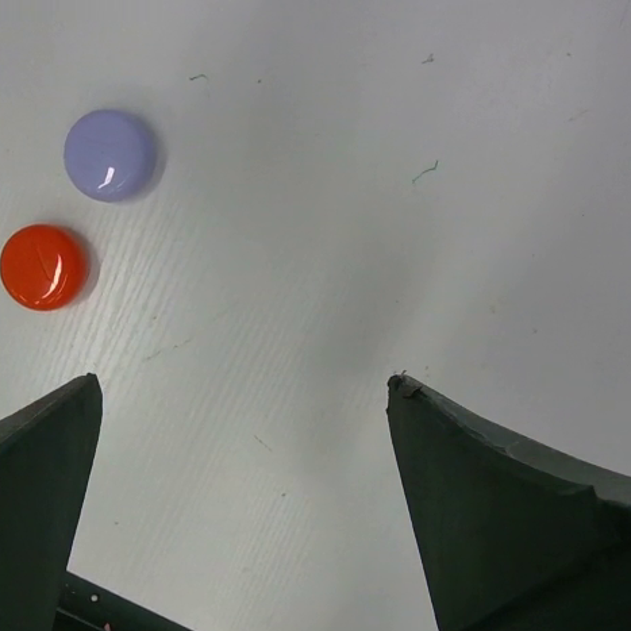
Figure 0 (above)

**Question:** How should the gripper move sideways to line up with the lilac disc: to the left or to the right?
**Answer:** Left.

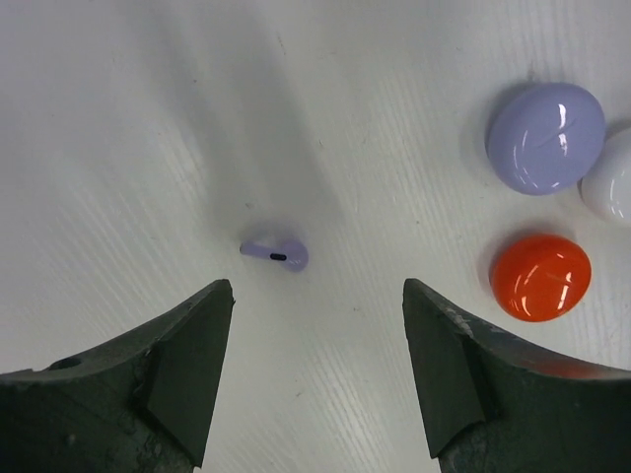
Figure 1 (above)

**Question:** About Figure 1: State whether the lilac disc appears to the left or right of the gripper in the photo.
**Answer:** Right.

